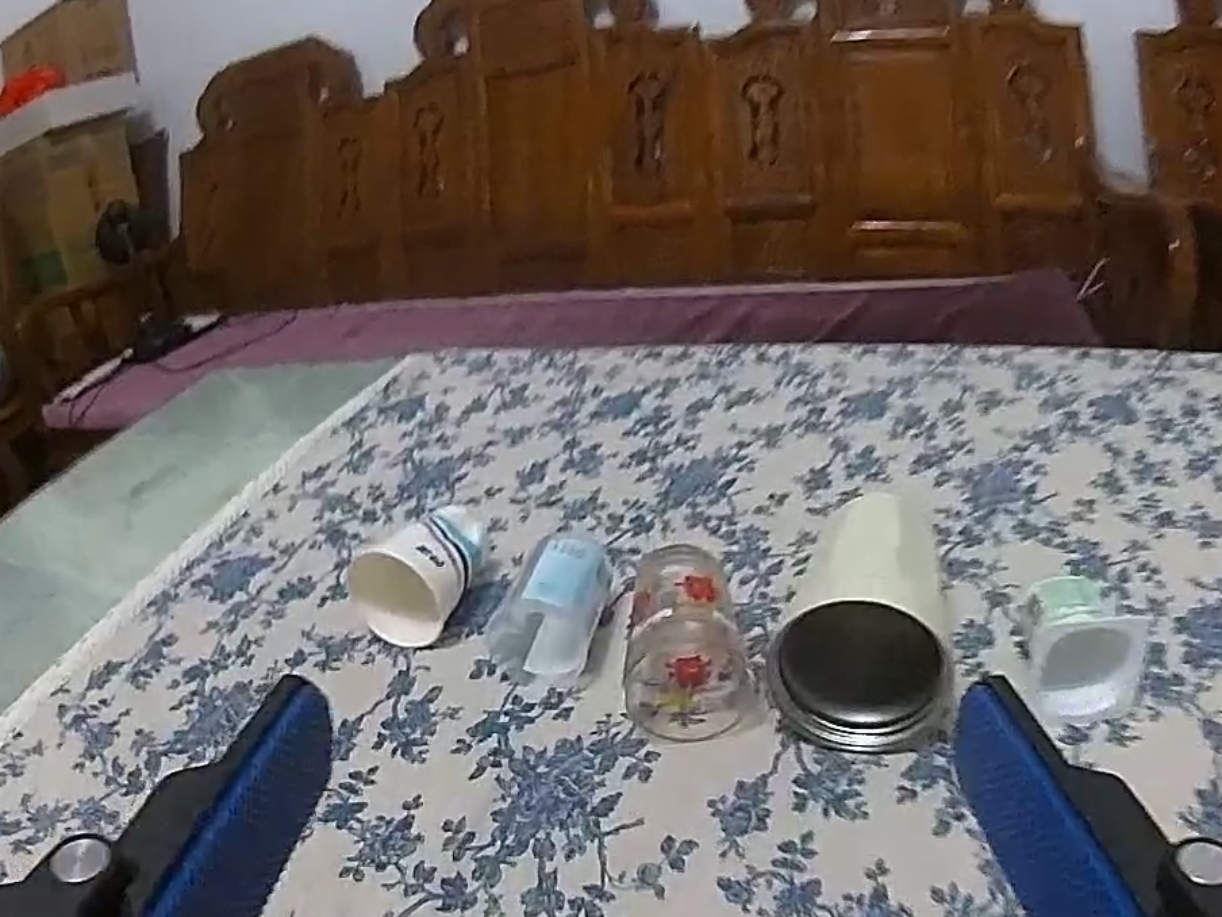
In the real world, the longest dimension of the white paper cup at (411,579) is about 9.2 cm.
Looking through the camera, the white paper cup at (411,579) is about 49.0 cm away.
